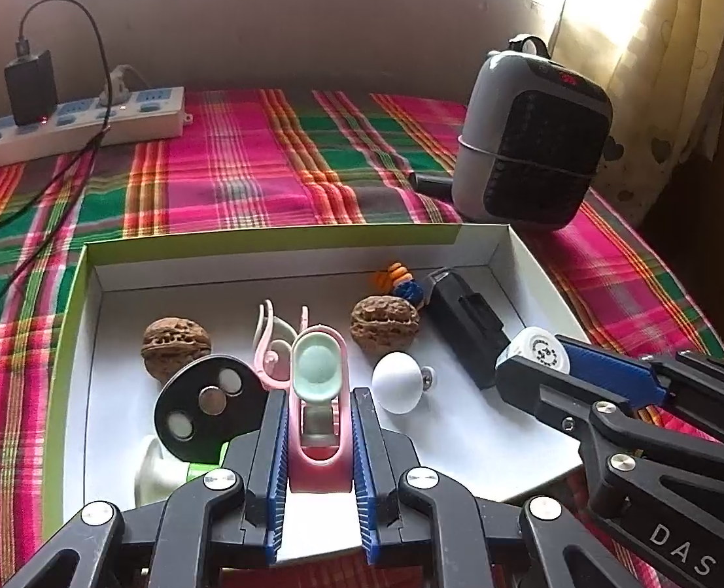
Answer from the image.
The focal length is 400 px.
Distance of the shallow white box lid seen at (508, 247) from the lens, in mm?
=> 238 mm
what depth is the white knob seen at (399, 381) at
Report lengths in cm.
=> 16.2 cm
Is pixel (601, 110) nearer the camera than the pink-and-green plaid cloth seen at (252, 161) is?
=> Yes
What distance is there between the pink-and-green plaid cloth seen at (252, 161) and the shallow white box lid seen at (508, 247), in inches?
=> 8.0 in
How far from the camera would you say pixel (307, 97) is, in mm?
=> 425 mm
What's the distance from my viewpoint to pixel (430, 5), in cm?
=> 45.9 cm
